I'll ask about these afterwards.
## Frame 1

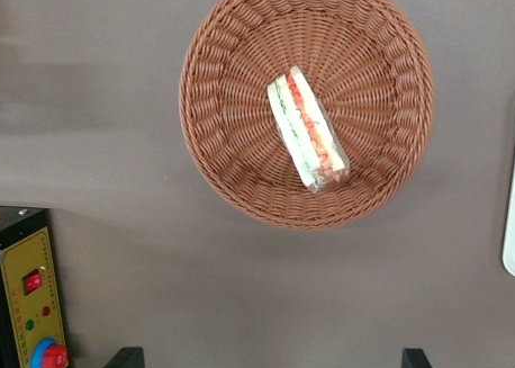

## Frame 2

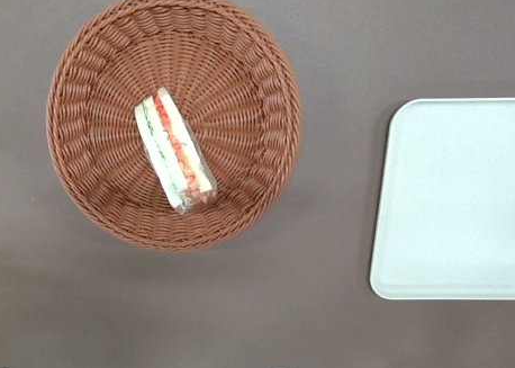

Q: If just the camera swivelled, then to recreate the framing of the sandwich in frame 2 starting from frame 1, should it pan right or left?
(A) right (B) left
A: (A) right
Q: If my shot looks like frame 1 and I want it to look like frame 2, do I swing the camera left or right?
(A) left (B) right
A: (B) right
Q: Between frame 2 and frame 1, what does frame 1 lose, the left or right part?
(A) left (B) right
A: (B) right
